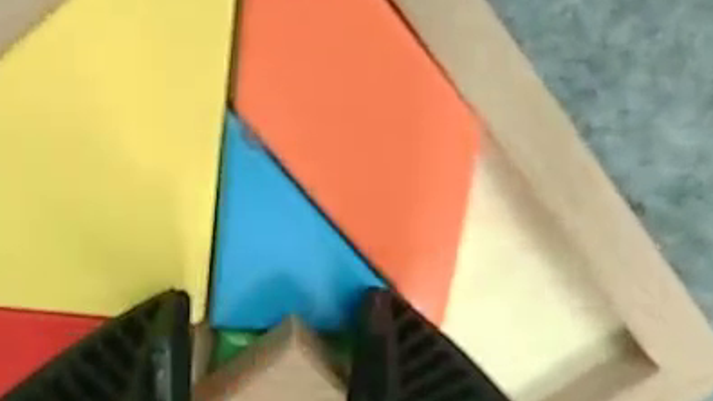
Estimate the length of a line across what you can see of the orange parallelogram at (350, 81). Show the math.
True span ~ 2.5 cm
Edges: (268, 145), (411, 36)
Apparent span = sqrt((411 - 268)**2 + (145 - 36)**2) = 180 px
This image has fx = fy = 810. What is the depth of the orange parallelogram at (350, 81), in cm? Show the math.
Distance = focal length * true span / apparent span = 810 * 2.5 / 180 = 11.2 cm
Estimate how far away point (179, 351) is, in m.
0.12
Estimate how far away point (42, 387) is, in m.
0.10
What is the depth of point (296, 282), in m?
0.12
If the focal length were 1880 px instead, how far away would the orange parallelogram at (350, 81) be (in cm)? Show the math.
Distance = focal length * true span / apparent span = 1880 * 2.5 / 180 = 26.1 cm
